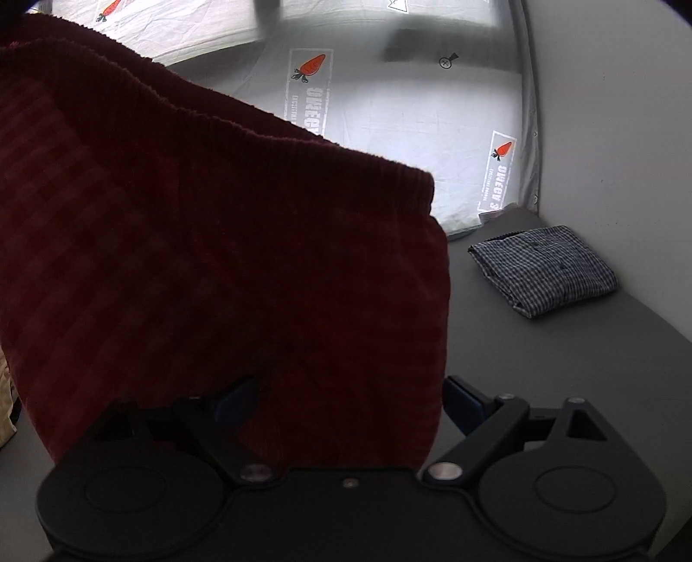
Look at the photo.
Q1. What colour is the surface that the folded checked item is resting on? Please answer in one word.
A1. Grey

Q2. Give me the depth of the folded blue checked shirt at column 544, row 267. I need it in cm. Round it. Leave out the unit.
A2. 51

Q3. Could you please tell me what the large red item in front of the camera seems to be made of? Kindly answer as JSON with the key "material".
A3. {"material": "fabric"}

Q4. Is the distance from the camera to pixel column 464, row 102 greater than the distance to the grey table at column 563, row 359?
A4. yes

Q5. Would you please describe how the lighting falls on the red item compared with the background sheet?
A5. The red item is dark and shadowed, while the sheet behind it is brightly lit.

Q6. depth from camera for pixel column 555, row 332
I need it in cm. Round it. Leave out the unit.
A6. 45

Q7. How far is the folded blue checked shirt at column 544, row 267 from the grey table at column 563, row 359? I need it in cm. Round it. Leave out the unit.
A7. 19

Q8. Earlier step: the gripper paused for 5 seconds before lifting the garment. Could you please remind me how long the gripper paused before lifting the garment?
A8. The gripper paused for 5 seconds before lifting the garment.

